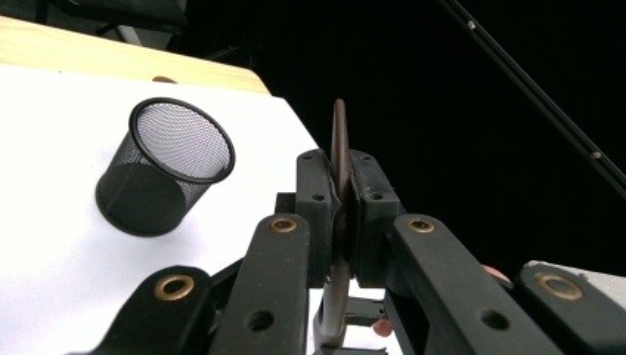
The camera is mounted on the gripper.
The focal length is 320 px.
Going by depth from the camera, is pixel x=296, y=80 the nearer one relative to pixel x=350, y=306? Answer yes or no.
no
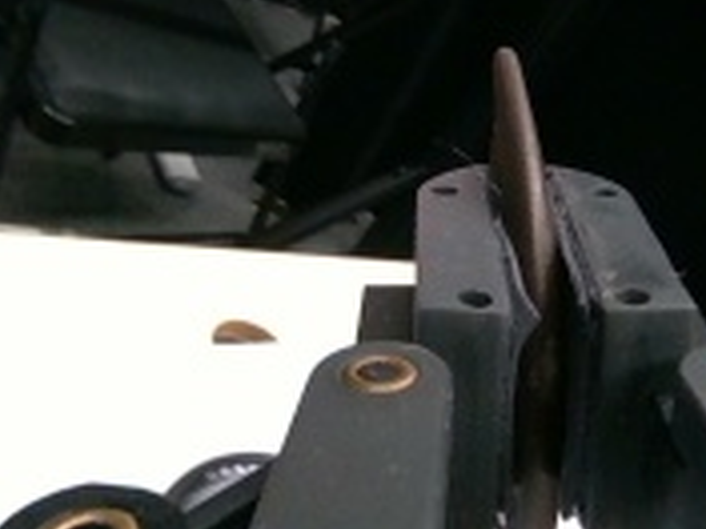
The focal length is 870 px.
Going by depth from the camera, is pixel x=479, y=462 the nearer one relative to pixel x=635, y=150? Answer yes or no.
yes
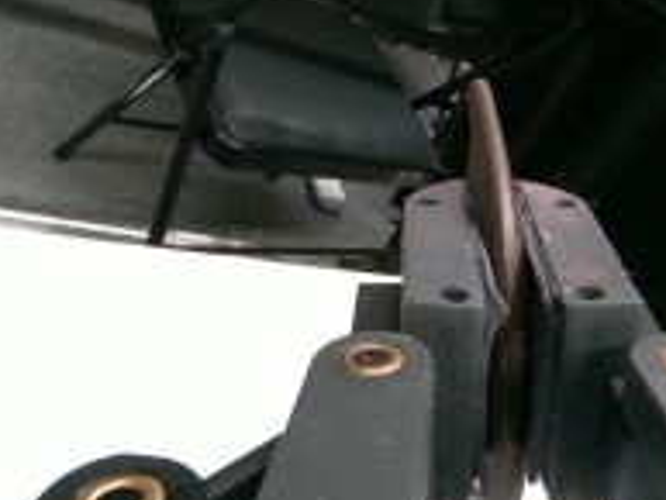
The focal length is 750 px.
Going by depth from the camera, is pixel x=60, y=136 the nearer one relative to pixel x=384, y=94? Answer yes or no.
no
